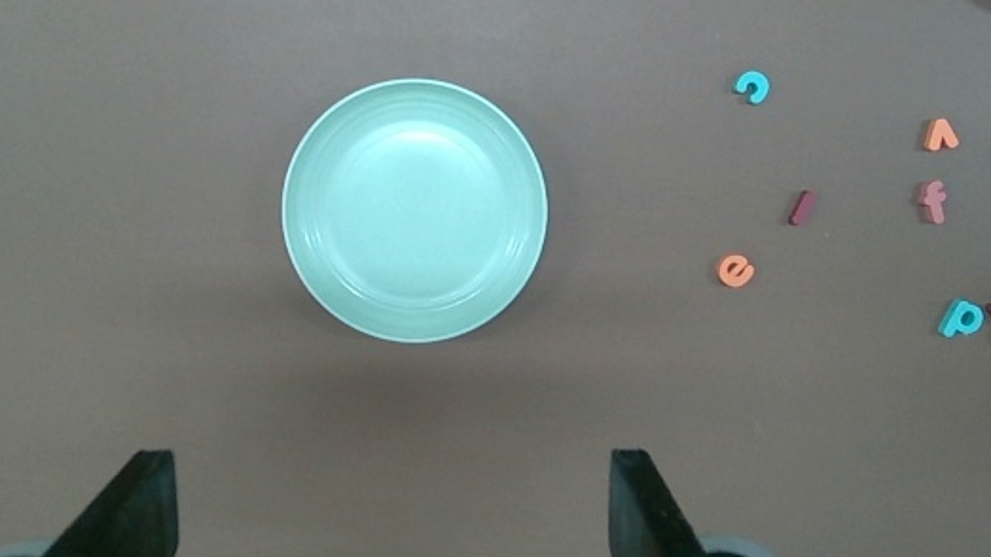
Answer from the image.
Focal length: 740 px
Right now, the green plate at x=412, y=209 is 40.2 centimetres from the gripper tips.
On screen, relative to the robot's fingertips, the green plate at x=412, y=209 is higher.
